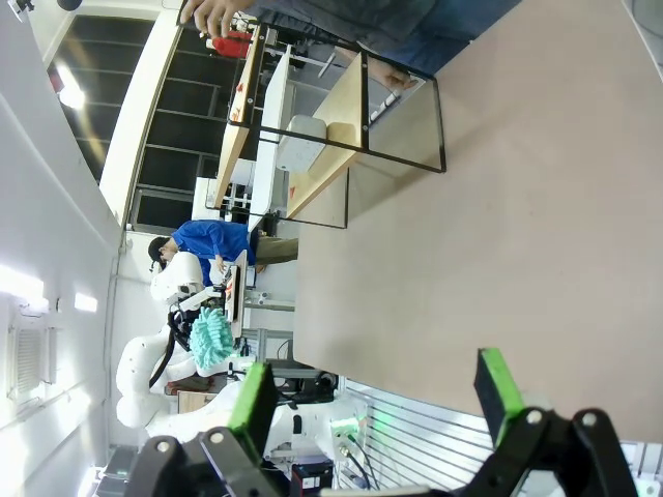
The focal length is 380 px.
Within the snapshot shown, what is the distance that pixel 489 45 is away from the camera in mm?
477

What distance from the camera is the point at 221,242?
2556mm

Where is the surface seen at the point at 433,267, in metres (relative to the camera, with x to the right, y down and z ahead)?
(0.172, 0.012, 0.581)

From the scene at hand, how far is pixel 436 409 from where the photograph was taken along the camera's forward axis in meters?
0.710

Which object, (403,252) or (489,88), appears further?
(403,252)

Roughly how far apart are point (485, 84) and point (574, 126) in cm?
19.1

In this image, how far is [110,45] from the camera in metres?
4.659

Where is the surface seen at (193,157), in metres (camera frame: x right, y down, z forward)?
(-2.044, -1.584, 5.475)

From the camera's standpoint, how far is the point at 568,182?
0.351 meters

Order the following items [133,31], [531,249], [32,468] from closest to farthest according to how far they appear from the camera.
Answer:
1. [531,249]
2. [32,468]
3. [133,31]

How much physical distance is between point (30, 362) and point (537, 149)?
3.374m

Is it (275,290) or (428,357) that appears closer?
(428,357)

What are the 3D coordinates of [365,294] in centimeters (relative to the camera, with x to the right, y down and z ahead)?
(8.4, 7.3, 79.0)

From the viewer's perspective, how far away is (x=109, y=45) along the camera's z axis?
4.648 m

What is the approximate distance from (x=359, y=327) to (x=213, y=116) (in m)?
5.608

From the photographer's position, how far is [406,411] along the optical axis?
81.4 centimetres

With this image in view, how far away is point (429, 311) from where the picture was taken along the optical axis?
580mm

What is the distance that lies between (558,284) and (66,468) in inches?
171.11

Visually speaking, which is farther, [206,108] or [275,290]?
[206,108]

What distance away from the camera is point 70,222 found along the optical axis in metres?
3.088

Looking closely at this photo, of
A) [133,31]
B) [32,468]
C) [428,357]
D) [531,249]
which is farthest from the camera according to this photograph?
[133,31]

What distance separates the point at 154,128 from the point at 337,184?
529.3 cm

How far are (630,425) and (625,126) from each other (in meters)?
0.288
